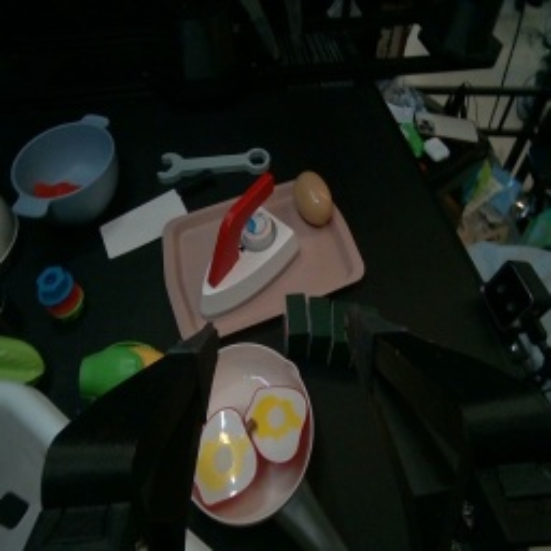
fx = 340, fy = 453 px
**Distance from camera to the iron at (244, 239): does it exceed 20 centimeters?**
yes

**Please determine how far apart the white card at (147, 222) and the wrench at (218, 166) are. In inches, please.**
The 3D distance between the white card at (147, 222) and the wrench at (218, 166) comes to 4.5 inches.

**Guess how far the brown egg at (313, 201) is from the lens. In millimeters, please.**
The brown egg at (313, 201) lies at roughly 411 millimeters from the camera.

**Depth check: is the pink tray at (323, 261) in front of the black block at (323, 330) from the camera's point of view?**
no

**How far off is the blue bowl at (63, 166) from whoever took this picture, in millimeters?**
Looking through the camera, the blue bowl at (63, 166) is about 450 millimeters away.

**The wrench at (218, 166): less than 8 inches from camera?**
no

